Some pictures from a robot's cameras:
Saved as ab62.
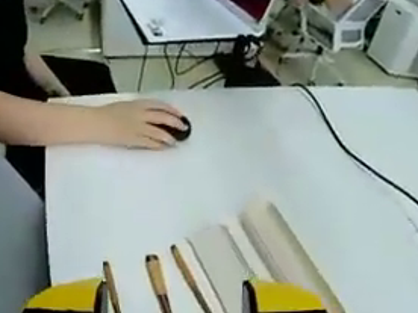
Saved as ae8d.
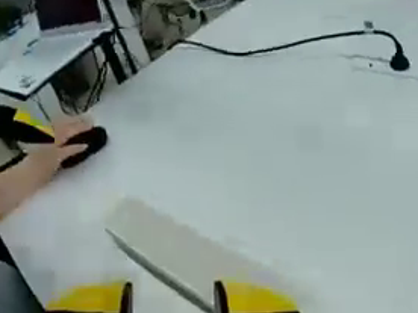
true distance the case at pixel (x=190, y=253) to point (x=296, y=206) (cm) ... 12
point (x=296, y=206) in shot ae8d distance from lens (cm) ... 34
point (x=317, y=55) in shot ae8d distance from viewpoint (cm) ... 56
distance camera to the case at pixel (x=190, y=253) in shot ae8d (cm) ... 33
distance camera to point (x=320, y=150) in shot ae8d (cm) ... 39
